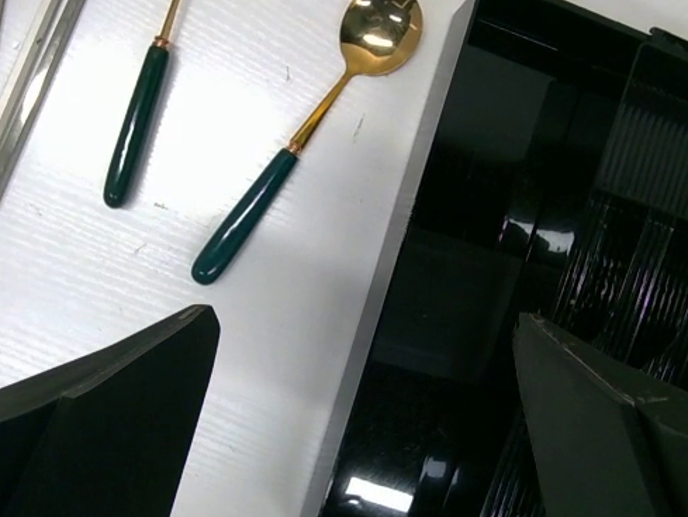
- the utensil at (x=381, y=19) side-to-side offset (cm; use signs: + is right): +0.3
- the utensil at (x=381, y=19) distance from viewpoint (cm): 27.5
